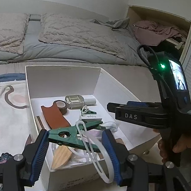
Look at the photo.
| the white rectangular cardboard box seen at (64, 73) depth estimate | 39.5 cm. |
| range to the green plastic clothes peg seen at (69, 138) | 11.0 cm. |
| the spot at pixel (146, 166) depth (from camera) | 6.5 cm. |
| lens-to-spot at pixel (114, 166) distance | 7.4 cm. |
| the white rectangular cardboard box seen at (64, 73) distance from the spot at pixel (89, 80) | 10.1 cm. |
